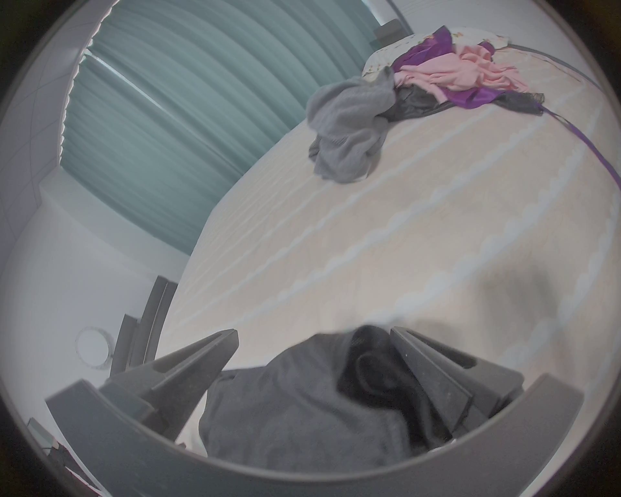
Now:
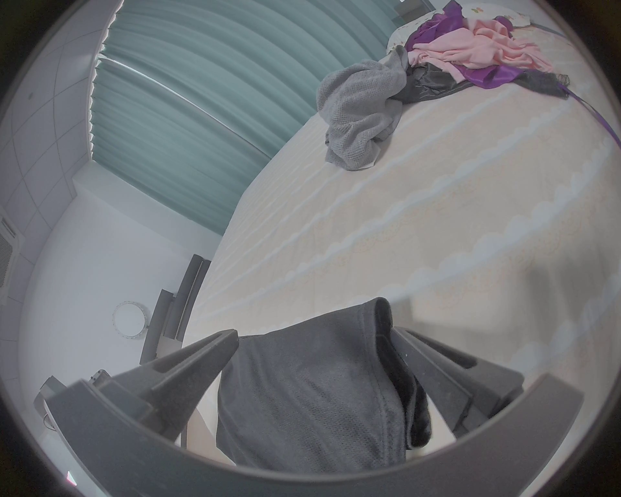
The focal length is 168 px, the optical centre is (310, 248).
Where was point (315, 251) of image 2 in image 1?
[312, 265]
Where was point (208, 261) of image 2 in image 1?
[174, 283]
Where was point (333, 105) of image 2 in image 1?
[327, 117]
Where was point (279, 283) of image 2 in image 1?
[272, 304]
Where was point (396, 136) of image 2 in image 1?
[385, 151]
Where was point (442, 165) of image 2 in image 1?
[438, 177]
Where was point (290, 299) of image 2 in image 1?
[289, 321]
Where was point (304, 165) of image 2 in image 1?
[284, 180]
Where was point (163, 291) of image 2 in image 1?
[126, 317]
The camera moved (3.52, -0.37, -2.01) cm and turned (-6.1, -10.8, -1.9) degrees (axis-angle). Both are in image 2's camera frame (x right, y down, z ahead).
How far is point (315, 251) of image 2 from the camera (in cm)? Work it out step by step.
Match in image 1: (312, 265)
Lens distortion: small
Corrected for the turn = (312, 265) rotated by (6.1, 10.8, 1.9) degrees = (344, 248)
Disparity in x = 344 - 315 = 29 px
Pixels from centre = 344 - 310 = 34 px
Depth = (focal length * move right - pixels from centre * move ahead) / disparity = (168 * 3.52 - 34 * (-2.01)) / 29 = (591.36 - (-68.34)) / 29 = 659.7 / 29 = 22.7 cm
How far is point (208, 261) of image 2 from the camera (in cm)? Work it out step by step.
Match in image 1: (174, 283)
Lens distortion: too large to triangulate
Depth by eye: about 224.1 cm
